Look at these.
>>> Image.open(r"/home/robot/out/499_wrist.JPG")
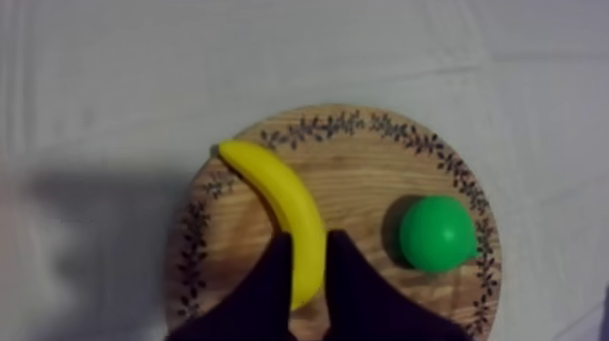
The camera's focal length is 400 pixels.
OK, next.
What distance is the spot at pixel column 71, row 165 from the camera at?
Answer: 31 cm
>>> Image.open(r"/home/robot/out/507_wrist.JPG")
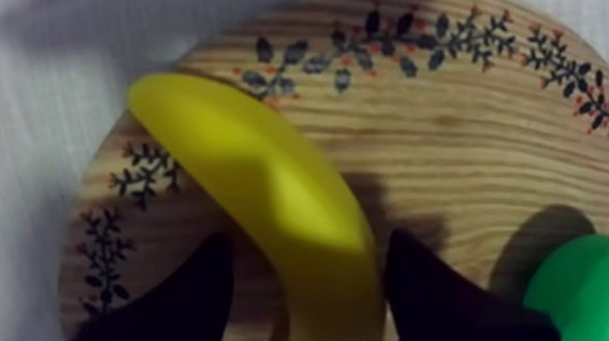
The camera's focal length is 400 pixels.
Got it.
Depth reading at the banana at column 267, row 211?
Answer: 10 cm
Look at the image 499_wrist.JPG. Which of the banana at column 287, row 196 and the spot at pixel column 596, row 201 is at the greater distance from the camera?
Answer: the spot at pixel column 596, row 201
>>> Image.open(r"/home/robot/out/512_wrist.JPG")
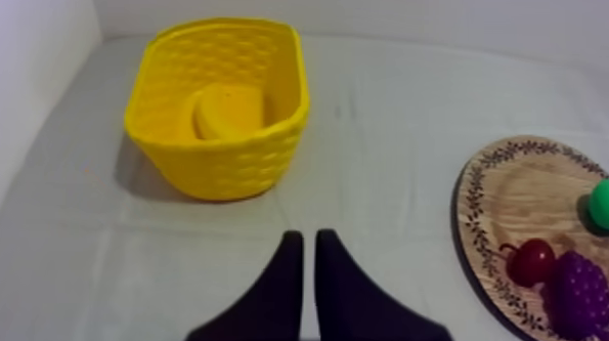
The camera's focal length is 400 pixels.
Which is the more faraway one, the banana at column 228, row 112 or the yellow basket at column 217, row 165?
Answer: the banana
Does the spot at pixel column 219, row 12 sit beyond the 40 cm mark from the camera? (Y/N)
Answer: Y
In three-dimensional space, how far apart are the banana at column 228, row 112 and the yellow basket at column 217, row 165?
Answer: 17 cm
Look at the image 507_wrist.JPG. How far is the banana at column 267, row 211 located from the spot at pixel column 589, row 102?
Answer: 15 cm
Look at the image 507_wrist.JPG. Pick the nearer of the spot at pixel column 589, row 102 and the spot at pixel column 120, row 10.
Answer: the spot at pixel column 120, row 10
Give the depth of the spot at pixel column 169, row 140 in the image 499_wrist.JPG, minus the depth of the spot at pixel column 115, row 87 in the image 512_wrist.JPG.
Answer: -25 cm
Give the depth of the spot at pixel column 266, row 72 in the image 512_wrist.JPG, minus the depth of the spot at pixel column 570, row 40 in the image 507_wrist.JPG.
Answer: 41 cm
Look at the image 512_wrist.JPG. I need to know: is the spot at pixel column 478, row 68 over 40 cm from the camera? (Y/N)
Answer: Y
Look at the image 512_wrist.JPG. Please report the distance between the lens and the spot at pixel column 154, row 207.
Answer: 45 cm
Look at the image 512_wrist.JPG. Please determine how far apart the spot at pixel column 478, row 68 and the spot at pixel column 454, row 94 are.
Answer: 11 cm
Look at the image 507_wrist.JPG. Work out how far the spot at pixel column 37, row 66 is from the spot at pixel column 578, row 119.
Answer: 23 cm
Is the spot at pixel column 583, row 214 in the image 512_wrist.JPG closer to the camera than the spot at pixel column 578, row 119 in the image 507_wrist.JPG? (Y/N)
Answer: N
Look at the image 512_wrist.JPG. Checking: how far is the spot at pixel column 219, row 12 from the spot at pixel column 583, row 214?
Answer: 68 cm
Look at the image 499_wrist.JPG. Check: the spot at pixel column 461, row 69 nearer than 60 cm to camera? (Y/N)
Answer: Y
